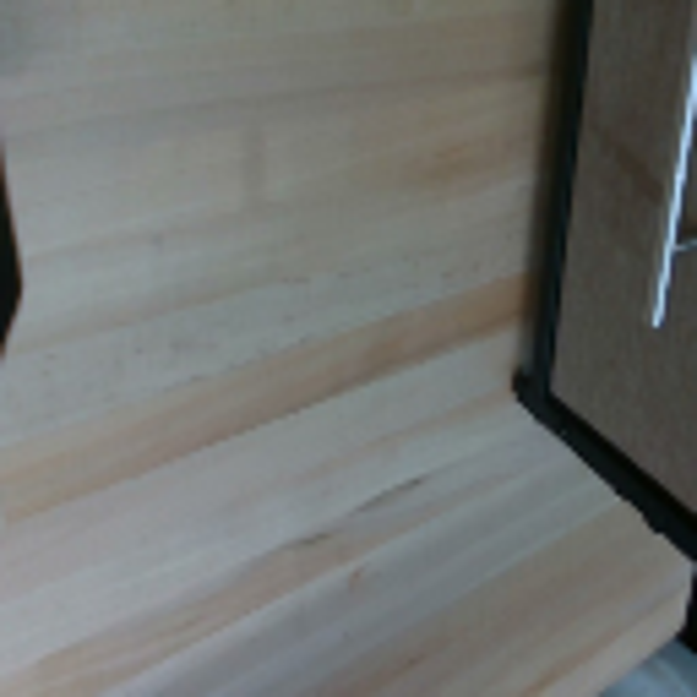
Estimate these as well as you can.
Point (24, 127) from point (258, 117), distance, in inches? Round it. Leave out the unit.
5
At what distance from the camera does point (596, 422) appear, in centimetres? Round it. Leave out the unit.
50
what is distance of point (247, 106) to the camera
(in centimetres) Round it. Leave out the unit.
38
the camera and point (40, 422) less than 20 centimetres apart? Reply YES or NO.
NO
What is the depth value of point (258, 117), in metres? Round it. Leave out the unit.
0.39
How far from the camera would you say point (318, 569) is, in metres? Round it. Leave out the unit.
0.50
